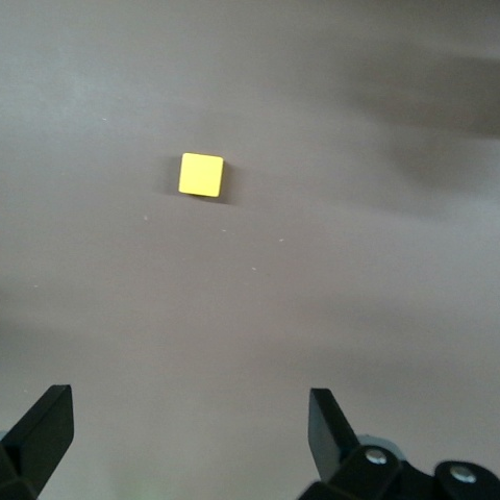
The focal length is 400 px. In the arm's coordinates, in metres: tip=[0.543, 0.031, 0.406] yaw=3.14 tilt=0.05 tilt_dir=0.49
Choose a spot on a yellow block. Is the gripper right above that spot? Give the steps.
Yellow block: pixel (201, 175)
Spot straight below the gripper: (224, 253)
Offset right in the picture ≈ -0.027 m
Offset up in the picture ≈ 0.106 m
Picture right, in the arm's axes = (cos(yaw), sin(yaw)) = (cos(3.14), sin(3.14)) = (-1.000, 0.002)
Picture up, in the arm's axes = (-sin(yaw), cos(yaw)) = (-0.002, -1.000)
Move = offset right × picture right + offset up × picture up = -0.027 × (-1.000, 0.002) + 0.106 × (-0.002, -1.000) = (0.027, -0.106) m
Goal = tip + move = (0.543, 0.031) + (0.027, -0.106) = (0.570, -0.075) m
Length of the move = √(0.027² + (-0.106)²) = 0.109 m
Lined up (within 0.02 m)? 0.109 ≥ 0.02, so no
